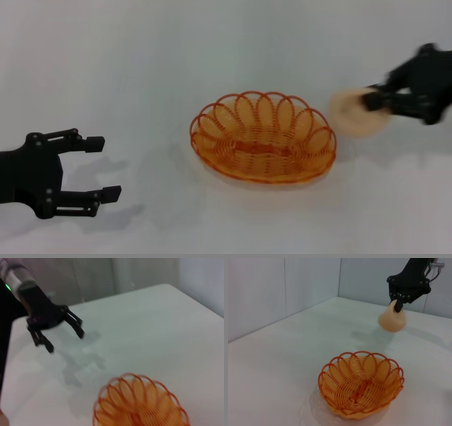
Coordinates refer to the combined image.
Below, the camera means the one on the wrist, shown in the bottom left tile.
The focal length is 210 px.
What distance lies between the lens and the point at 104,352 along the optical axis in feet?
1.786

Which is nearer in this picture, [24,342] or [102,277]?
[24,342]

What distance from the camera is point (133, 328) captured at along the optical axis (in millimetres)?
621

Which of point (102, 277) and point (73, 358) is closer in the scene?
point (73, 358)

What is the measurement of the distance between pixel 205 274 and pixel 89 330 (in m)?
0.413

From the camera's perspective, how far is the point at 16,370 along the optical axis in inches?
20.52

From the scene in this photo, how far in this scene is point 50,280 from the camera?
68.78 inches

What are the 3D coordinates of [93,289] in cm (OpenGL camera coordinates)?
(-20.2, 52.9, -209.8)

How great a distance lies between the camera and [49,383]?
1.558 feet

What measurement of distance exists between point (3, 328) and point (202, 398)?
1375mm

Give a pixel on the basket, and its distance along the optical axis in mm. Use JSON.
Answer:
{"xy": [140, 401], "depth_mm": 381}

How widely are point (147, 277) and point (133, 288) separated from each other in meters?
0.301

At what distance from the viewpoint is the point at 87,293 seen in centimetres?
205.0

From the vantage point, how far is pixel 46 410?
0.418m

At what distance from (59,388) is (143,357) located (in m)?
0.207

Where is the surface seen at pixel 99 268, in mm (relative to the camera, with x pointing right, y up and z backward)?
(-142, 720, -2084)

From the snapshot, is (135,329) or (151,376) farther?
(135,329)

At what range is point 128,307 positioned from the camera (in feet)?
2.388
